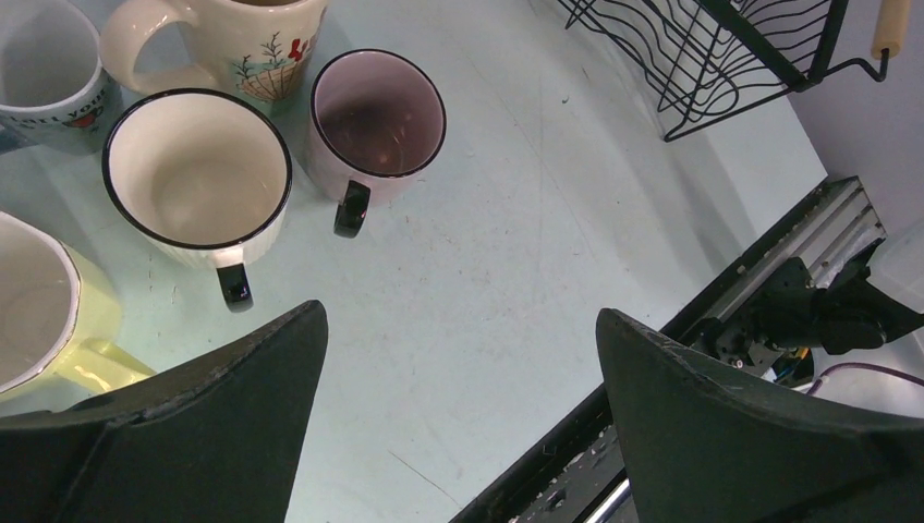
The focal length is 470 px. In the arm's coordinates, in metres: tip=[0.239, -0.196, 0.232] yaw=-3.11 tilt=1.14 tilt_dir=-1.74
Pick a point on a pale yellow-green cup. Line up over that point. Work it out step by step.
Pale yellow-green cup: pixel (46, 271)
Going straight down, the gripper lands at: (346, 347)
Error right in the image ≈ -0.173 m
Error up in the image ≈ 0.038 m
Image right, in the arm's axes = (cos(yaw), sin(yaw)) = (cos(-3.11), sin(-3.11)) = (-1.000, -0.032)
Image up, in the arm's axes = (-sin(yaw), cos(yaw)) = (0.032, -1.000)
Move = error right · image right + error up · image up = -0.173 · (-1.000, -0.032) + 0.038 · (0.032, -1.000) = (0.174, -0.032) m
New position = tip + move = (0.239, -0.196) + (0.174, -0.032) = (0.413, -0.228) m
Distance to move = √(0.174² + (-0.032)²) = 0.177 m
Lined up to begin with (within 0.02 m)? 0.177 ≥ 0.02, so no
